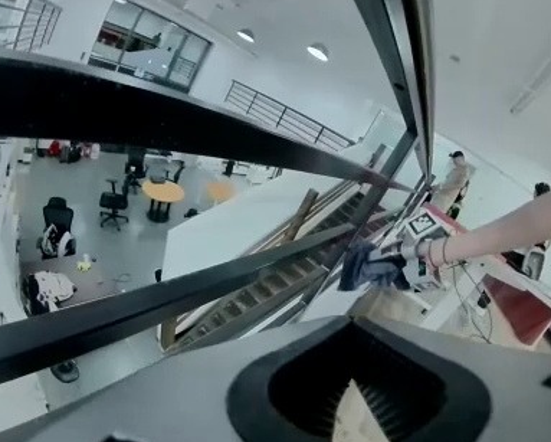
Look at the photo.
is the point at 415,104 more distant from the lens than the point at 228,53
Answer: nope
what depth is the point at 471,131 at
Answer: about 3.23 meters
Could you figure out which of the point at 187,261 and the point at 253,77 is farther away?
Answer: the point at 253,77
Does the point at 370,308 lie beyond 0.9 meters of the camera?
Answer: yep
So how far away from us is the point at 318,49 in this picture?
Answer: about 4.17 meters
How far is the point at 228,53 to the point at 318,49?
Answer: about 4.39 meters
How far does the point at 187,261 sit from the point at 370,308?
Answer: about 1.92 meters
